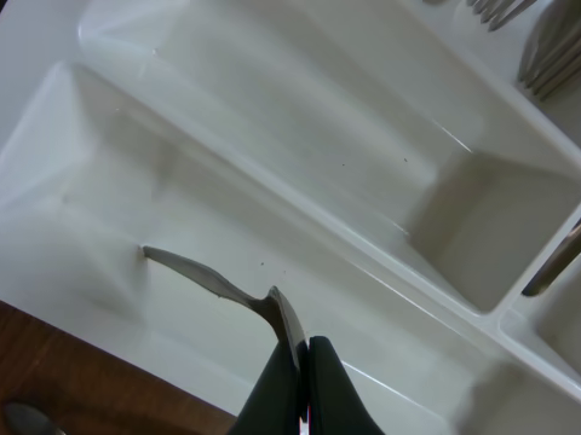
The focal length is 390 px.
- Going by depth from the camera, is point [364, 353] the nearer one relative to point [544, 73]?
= No
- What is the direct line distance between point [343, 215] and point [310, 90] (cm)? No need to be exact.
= 6
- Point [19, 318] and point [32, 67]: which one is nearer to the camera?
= point [32, 67]
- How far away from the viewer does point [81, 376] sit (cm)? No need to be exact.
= 21
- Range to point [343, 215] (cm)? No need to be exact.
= 20
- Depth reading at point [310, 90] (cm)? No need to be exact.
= 18
